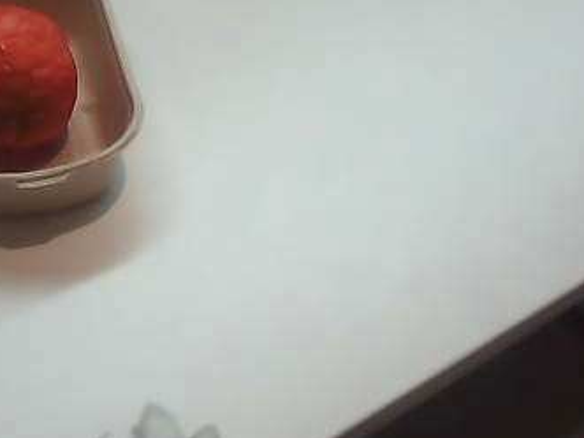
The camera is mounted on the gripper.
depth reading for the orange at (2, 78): 15 inches
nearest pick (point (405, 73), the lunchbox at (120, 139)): The lunchbox at (120, 139)
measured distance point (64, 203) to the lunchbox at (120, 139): 2 inches
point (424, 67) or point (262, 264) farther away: Point (424, 67)
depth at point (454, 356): 15 inches
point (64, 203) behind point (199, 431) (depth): 2 inches
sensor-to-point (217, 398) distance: 14 inches
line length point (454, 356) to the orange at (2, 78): 10 inches
